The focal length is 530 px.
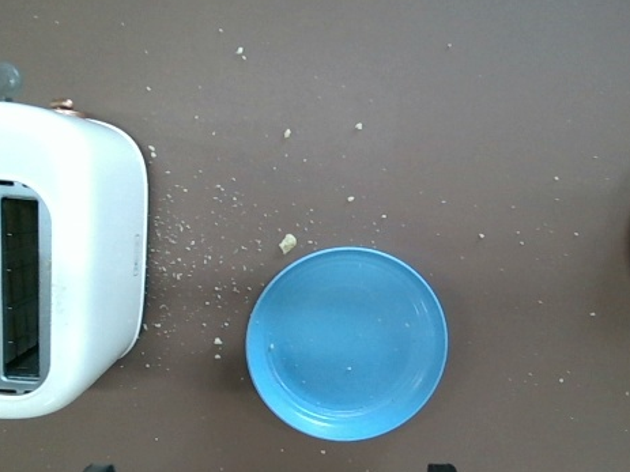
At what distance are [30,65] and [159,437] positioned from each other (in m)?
0.382

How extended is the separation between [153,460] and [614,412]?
0.497 m

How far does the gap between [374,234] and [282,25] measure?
0.214m

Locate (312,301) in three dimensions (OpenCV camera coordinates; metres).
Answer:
(-0.003, 0.065, 0.520)

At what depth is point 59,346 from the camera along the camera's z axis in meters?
0.356

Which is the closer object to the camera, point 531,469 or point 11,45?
point 11,45

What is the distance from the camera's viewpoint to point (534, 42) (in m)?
0.514

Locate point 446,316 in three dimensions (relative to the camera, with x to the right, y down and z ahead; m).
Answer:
(0.135, 0.083, 0.538)

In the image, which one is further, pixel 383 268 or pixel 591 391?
pixel 591 391

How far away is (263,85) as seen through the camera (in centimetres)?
50.4

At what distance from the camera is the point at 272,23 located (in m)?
0.499

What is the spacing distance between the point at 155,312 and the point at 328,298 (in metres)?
0.173

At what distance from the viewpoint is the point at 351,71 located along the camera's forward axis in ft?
1.665

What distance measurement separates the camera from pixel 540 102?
0.520 meters

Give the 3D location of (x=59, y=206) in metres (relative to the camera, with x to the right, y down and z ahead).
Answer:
(-0.170, -0.020, 0.348)

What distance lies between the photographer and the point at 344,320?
0.526 metres

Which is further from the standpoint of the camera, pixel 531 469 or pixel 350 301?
pixel 531 469

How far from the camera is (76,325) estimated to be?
1.183 feet

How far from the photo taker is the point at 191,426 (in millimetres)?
534

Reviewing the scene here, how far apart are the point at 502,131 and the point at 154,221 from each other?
348mm

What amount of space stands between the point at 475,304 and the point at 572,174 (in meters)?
0.158
